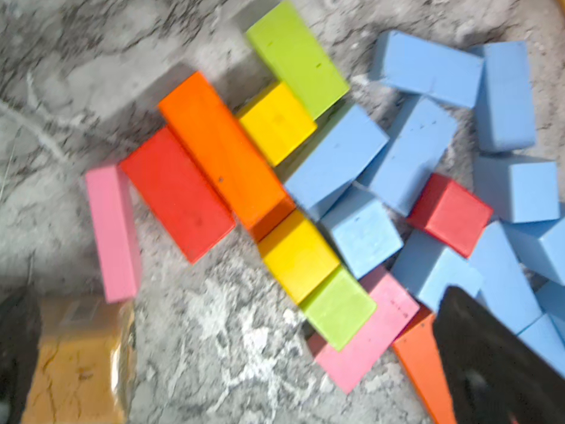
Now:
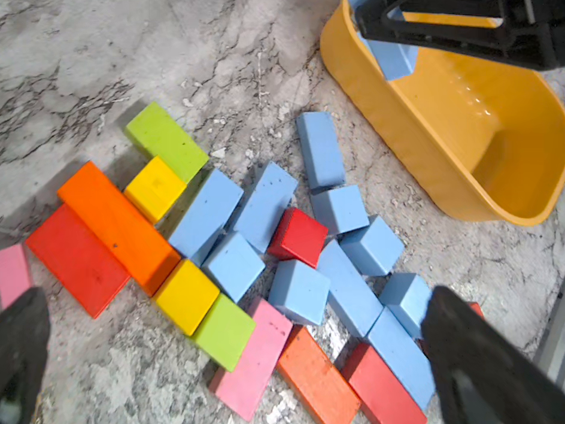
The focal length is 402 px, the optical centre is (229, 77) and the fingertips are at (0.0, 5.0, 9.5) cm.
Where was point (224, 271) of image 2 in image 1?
[349, 242]
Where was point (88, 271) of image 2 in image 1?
[187, 210]
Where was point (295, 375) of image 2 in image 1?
[409, 359]
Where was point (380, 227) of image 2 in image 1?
out of view
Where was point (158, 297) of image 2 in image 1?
[265, 251]
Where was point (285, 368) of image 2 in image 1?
[399, 349]
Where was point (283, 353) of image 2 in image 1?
[401, 335]
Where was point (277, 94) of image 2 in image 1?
[460, 5]
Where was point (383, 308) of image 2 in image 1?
[542, 314]
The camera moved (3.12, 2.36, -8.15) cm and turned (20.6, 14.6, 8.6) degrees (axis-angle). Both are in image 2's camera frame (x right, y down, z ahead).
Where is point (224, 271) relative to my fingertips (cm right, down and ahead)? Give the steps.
Same point in image 1: (349, 242)
Lens distortion: small
Corrected for the turn = (349, 242) rotated by (-20.6, -14.6, -8.6) degrees = (297, 415)
Shift in y = 415 - 271 = 144 px
Pixels from centre = 415 - 77 = 338 px
Depth = (focal length × move down - pixels from centre × move ahead) / shift = (402 × 2.36 - 338 × (-8.15)) / 144 = (948.72 - (-2754.7)) / 144 = 3703.42 / 144 = 25.7 cm
Right of the camera ≈ -0.3 cm
Down from the camera ≈ 11.6 cm
Offset = (right, down, depth) - fingertips = (-0.3, 11.6, 25.7) - (0.0, 5.0, 9.5) = (-0.3, 6.6, 16.2) cm
Would the fingertips close on that exact spot? no
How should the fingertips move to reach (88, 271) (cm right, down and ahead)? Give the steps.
Same point in image 1: (187, 210)
Lens distortion: small
Corrected for the turn = (187, 210) rotated by (-20.6, -14.6, -8.6) degrees = (95, 434)
Shift in y = 434 - 271 = 163 px
Pixels from centre = 434 - 77 = 357 px
Depth = (focal length × move down - pixels from centre × move ahead) / shift = (402 × 2.36 - 357 × (-8.15)) / 163 = (948.72 - (-2909.55)) / 163 = 3858.27 / 163 = 23.7 cm
Right of the camera ≈ -8.3 cm
Down from the camera ≈ 10.7 cm
Offset = (right, down, depth) - fingertips = (-8.3, 10.7, 23.7) - (0.0, 5.0, 9.5) = (-8.3, 5.7, 14.2) cm
Would the fingertips close on that exact spot? no
